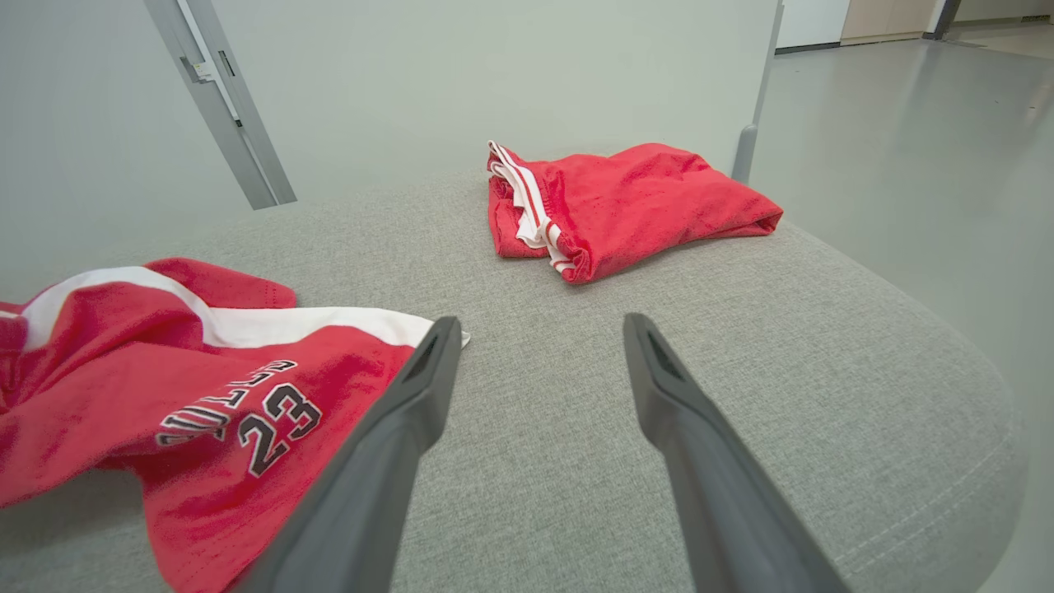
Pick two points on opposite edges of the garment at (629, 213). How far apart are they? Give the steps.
Physical span ≈ 23.1 cm
Opposite edges: (489, 212), (781, 215)
Span in pixels = √((781 − 489)² + (215 − 212)²) = 292 px
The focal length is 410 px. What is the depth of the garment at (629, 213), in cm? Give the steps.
Distance = focal length × physical span ÷ span in pixels = 410 × 23.1 ÷ 292 = 32.4 cm
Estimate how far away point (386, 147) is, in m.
0.716
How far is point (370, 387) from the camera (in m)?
0.211
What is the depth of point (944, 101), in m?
2.284
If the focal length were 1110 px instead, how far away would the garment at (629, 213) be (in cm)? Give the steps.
Distance = focal length × physical span ÷ span in pixels = 1110 × 23.1 ÷ 292 = 87.8 cm
